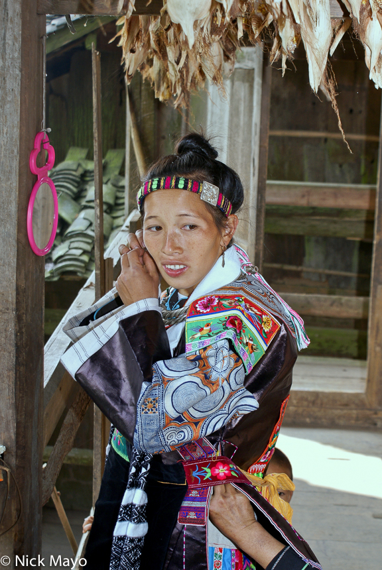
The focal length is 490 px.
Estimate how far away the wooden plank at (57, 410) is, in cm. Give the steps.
Endpoints: (77, 384), (43, 445)
Actual size ≈ 31.1 cm
Apparent size = √((77 - 43)² + (445 - 384)²) = 70 px
Distance from the camera = focal length × actual size / apparent size = 490 × 31.1 / 70 = 217.7 cm
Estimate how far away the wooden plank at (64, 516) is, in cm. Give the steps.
Endpoints: (53, 488), (75, 553)
Actual size ≈ 35.2 cm
Apparent size = √((75 - 53)² + (553 - 488)²) = 69 px
Distance from the camera = focal length × actual size / apparent size = 490 × 35.2 / 69 = 250.0 cm
